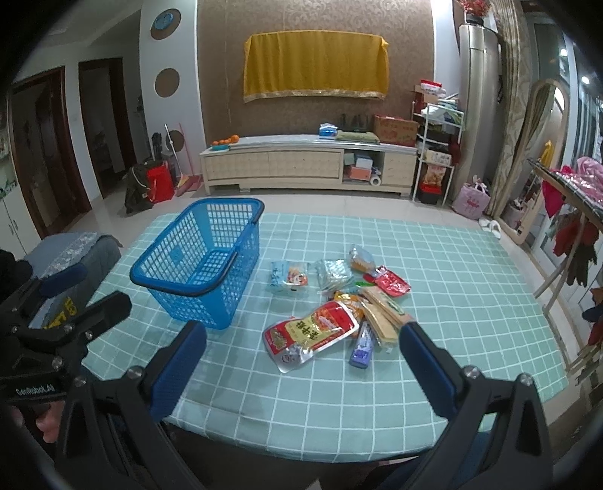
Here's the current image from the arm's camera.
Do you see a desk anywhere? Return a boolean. True
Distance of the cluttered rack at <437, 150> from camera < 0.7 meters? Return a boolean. False
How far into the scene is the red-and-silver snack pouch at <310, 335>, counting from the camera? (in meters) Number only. 0.33
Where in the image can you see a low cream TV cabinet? <309, 163>
